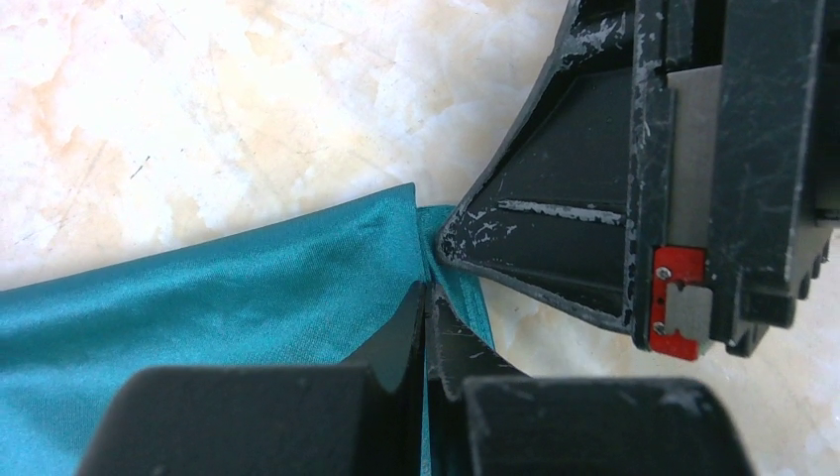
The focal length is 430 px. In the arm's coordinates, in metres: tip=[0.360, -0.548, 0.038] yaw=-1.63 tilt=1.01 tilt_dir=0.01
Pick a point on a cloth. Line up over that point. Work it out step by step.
Cloth: pixel (275, 295)
Spot straight below the gripper: (430, 294)
Error right in the image ≈ -0.060 m
Error up in the image ≈ -0.001 m
Image right, in the arm's axes = (cos(yaw), sin(yaw)) = (cos(-1.63), sin(-1.63)) = (-0.059, -0.998)
Image up, in the arm's axes = (-sin(yaw), cos(yaw)) = (0.998, -0.059)
Move = error right × image right + error up × image up = -0.060 × (-0.059, -0.998) + (-0.001) × (0.998, -0.059) = (0.003, 0.060) m
New position = tip + move = (0.360, -0.548) + (0.003, 0.060) = (0.363, -0.488) m
Distance to move = √(0.003² + 0.060²) = 0.060 m
Lined up before the move (within 0.02 m)? 0.060 ≥ 0.02, so no
